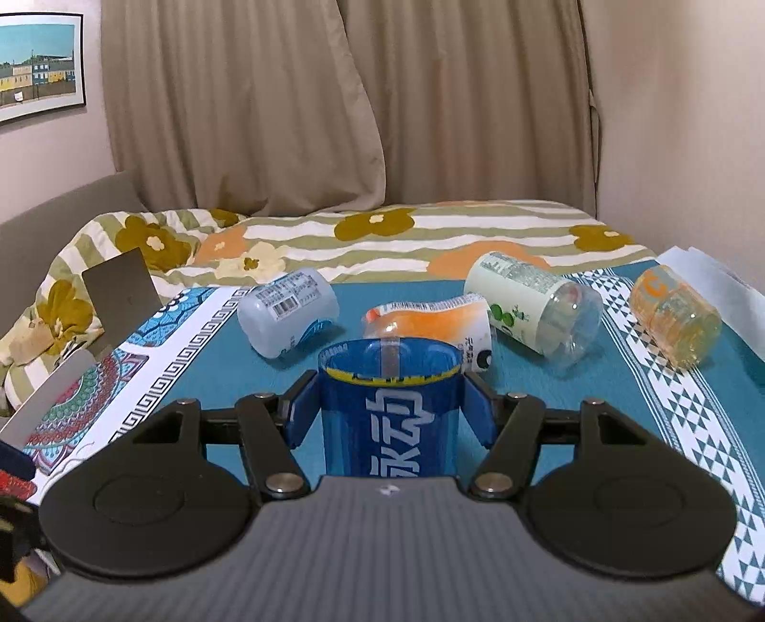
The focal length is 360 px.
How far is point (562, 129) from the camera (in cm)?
127.2
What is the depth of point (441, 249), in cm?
96.4
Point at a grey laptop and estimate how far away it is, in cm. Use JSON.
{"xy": [120, 288], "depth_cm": 66.6}
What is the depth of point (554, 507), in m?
0.046
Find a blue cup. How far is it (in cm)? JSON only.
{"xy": [391, 396], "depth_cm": 11.3}
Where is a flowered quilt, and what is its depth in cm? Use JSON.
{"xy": [397, 242], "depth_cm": 103.2}
